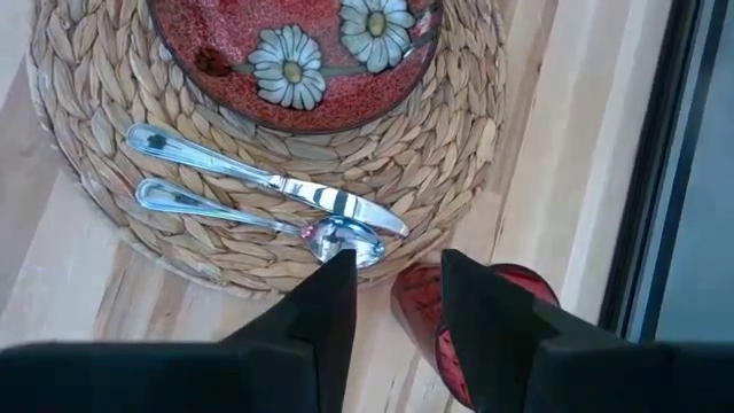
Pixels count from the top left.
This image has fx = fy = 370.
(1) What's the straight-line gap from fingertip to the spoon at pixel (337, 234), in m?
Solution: Distance from the claw tips to the spoon at pixel (337, 234) is estimated at 0.163 m.
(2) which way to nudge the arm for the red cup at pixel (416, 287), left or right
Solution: The red cup at pixel (416, 287) lies to the gripper's right.
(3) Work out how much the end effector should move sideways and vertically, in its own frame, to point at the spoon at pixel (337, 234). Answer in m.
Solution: Aligning the claw with the spoon at pixel (337, 234) in gripper coordinates takes 0.031 m left and 0.058 m down.
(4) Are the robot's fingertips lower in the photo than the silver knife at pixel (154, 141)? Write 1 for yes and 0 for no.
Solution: 1.
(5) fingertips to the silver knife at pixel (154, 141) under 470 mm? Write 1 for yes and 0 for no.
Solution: 1
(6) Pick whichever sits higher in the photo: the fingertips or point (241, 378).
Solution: The fingertips are higher in the photo.
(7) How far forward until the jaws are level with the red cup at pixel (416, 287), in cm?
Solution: Looking down the gripper's axis, the fingertips are behind the red cup at pixel (416, 287) by 13.7 cm.
